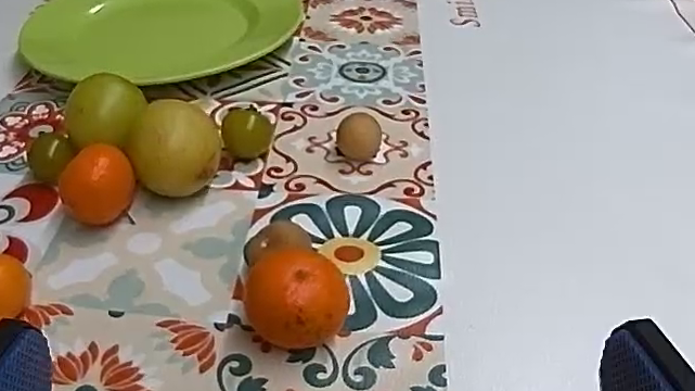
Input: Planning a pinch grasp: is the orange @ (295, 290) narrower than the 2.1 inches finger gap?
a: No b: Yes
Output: b: Yes
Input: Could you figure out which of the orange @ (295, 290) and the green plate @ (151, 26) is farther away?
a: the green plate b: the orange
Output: a: the green plate
